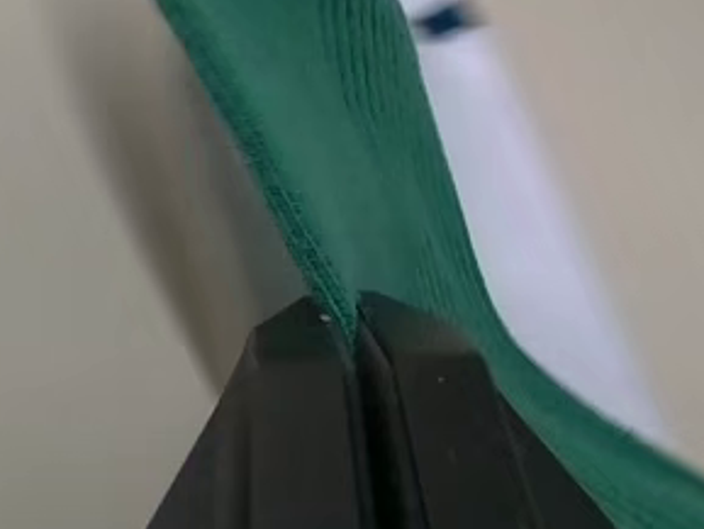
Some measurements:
* **the spot at pixel [140, 313] depth:** 6.1 inches.
* **excess range of the spot at pixel [81, 93] relative to the spot at pixel [242, 364]:** 3.7 inches.
* **the spot at pixel [154, 332] z-depth:** 6.0 inches.
* **sensor-to-spot at pixel [278, 205] distance:** 3.9 inches.
* **Distance (the spot at pixel [242, 364], the spot at pixel [140, 313]):** 3.2 inches.
* **est. distance the spot at pixel [105, 298] to the spot at pixel [278, 205]:** 2.6 inches.
* **nearer of the spot at pixel [105, 298] and the spot at pixel [415, 518]:** The spot at pixel [415, 518].
